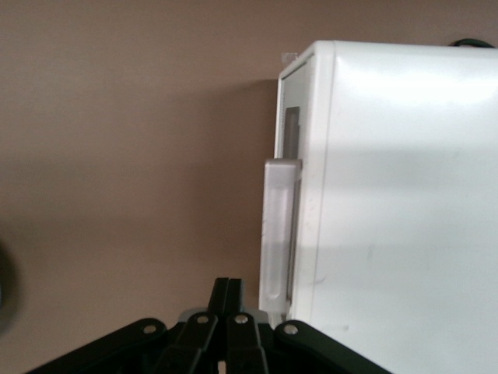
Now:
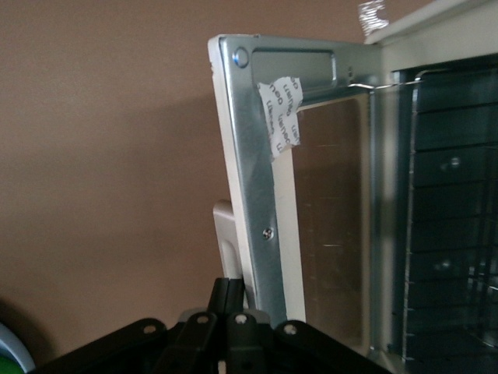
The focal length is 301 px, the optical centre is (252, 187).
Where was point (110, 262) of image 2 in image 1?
[83, 206]
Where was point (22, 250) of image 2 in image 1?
[13, 187]
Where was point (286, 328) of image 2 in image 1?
on the gripper
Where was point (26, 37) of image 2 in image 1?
[56, 31]
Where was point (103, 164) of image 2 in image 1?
[93, 129]
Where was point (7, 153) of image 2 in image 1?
[19, 110]
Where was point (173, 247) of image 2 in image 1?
[135, 200]
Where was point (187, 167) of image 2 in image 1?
[156, 141]
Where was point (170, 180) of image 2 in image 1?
[142, 149]
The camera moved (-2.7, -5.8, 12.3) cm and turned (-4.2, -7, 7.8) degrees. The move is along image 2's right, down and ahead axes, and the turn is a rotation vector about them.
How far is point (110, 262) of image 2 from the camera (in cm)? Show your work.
Match in image 1: (83, 206)
Lens distortion: small
Without the rotation = (83, 206) rotated by (4.2, 7, -7.8) degrees = (131, 202)
Parallax in y = 202 - 262 = -60 px
Pixels from centre = 202 - 187 = 15 px
Depth = (focal length * move down - pixels from centre * move ahead) / parallax = (301 * (-5.8) - 15 * 12.3) / (-60) = (-1745.8 - 184.5) / (-60) = -1930.3 / (-60) = 32.2 cm
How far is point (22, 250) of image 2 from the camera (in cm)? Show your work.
Match in image 1: (13, 187)
Lens distortion: small
Without the rotation = (13, 187) rotated by (4.2, 7, -7.8) degrees = (69, 193)
Parallax in y = 193 - 250 = -57 px
Pixels from centre = 193 - 187 = 6 px
Depth = (focal length * move down - pixels from centre * move ahead) / parallax = (301 * (-5.8) - 6 * 12.3) / (-57) = (-1745.8 - 73.8) / (-57) = -1819.6 / (-57) = 31.9 cm
